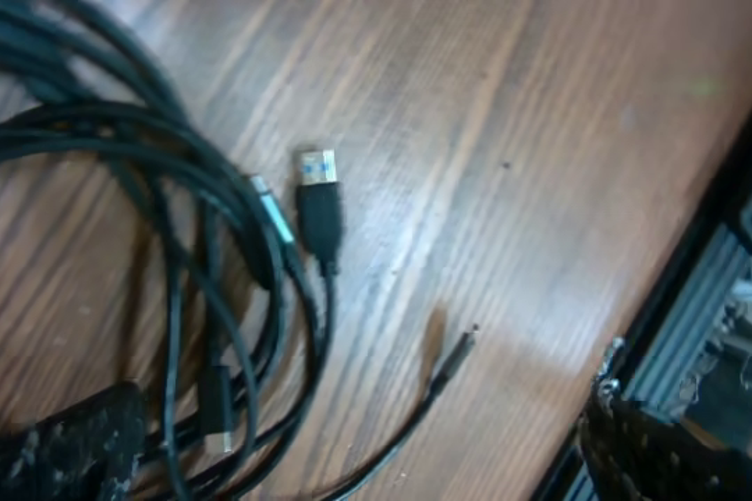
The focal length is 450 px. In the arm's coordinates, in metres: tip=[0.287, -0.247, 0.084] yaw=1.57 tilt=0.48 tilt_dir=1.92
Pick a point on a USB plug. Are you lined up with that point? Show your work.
USB plug: at (316, 177)
Going straight down, the gripper lands at: (265, 280)
Offset right in the picture ≈ 0.024 m
Offset up in the picture ≈ 0.036 m
Picture right, in the arm's axes = (cos(yaw), sin(yaw)) = (cos(1.57), sin(1.57)) = (0.001, 1.000)
Picture up, in the arm's axes = (-sin(yaw), cos(yaw)) = (-1.000, 0.001)
Move = offset right × picture right + offset up × picture up = 0.024 × (0.001, 1.000) + 0.036 × (-1.000, 0.001) = (-0.036, 0.024) m
Goal = tip + move = (0.287, -0.247) + (-0.036, 0.024) = (0.251, -0.223) m
Distance to move = √((-0.036)² + 0.024²) = 0.043 m
Lined up (within 0.02 m)? 0.043 ≥ 0.02, so no
